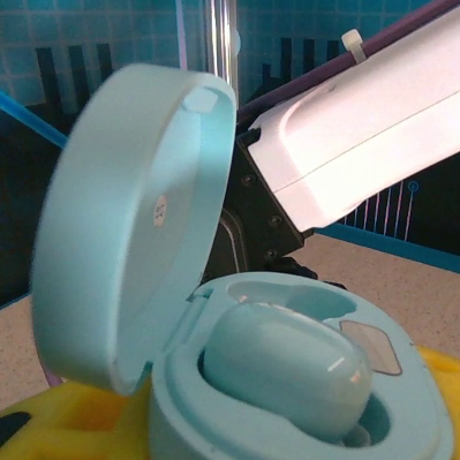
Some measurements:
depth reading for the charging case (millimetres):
44
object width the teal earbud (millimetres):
12
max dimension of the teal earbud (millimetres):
21
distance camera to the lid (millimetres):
44
